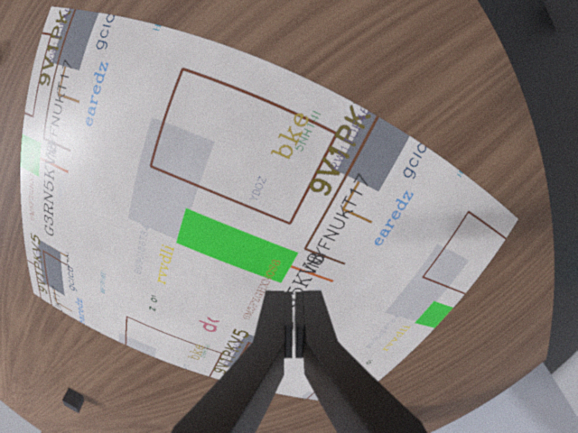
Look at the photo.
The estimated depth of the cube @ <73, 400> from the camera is 21.3 cm.
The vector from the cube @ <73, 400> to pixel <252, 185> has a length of 37.1 cm.
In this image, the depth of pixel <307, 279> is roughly 14.2 cm.
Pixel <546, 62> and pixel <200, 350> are 146.1 cm apart.
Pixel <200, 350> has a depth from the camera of 16.8 cm.
